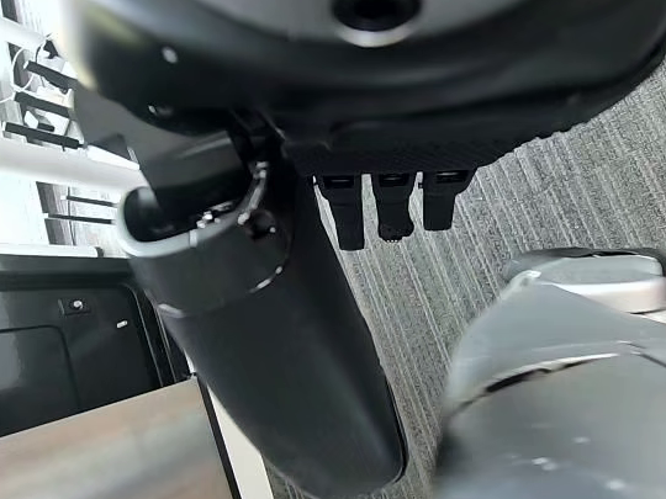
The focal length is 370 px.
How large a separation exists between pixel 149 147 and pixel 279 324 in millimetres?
38

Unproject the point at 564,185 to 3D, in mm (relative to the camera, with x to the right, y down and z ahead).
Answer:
(359, -99, 569)

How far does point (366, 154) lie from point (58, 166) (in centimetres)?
75.0

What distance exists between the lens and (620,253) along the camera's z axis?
20.29 inches

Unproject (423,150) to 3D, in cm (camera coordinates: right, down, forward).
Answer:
(1.7, -1.9, 7.2)

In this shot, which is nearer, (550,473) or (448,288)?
(550,473)

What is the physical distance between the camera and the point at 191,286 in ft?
0.219

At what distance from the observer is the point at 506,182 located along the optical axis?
0.609 metres

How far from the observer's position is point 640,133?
0.527 metres

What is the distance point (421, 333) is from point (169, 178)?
25.51 inches

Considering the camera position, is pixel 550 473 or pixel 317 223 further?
pixel 550 473

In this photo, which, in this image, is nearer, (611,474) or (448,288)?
(611,474)

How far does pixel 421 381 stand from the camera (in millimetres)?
657

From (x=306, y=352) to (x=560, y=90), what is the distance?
65 mm

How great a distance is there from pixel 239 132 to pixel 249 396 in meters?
0.054

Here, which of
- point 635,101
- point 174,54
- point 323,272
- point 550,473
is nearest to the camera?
point 174,54

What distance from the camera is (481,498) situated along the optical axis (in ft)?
0.350

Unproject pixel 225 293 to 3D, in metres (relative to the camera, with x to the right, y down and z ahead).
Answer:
(-0.019, 0.008, 0.068)

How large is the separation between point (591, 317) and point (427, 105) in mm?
139

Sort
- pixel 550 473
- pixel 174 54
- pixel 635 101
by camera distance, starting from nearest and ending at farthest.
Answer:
pixel 174 54
pixel 550 473
pixel 635 101

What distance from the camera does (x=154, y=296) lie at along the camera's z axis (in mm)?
70

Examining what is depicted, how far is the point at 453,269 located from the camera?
0.641 metres

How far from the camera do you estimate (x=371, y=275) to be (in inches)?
28.16
